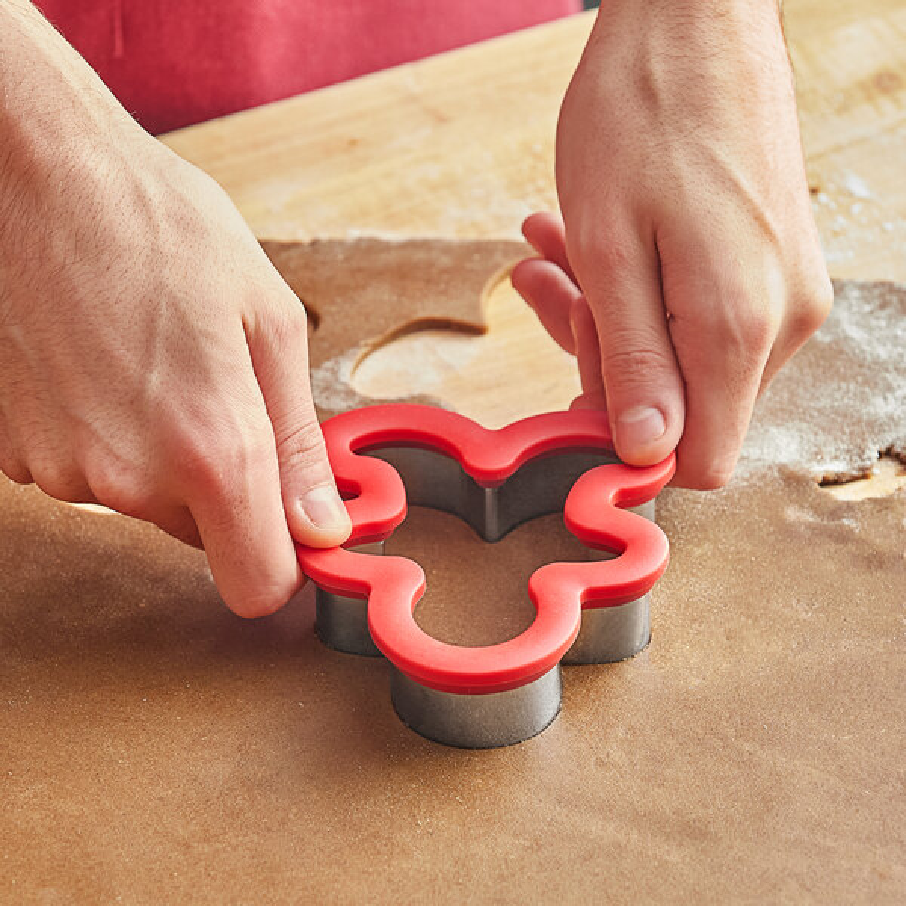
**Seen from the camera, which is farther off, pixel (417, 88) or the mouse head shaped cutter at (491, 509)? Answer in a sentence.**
Comparing how far pixel (417, 88) and the mouse head shaped cutter at (491, 509) are from the camera, the farther is pixel (417, 88).

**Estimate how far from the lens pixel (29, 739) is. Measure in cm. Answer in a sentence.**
Pixel (29, 739) lies at roughly 49 cm from the camera.

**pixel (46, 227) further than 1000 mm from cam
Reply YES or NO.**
NO

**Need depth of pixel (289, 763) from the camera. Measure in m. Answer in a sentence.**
In this image, the depth of pixel (289, 763) is roughly 0.48 m.

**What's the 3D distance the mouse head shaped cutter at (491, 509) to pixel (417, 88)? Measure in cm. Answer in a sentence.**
Taking depth into account, the mouse head shaped cutter at (491, 509) and pixel (417, 88) are 29 cm apart.

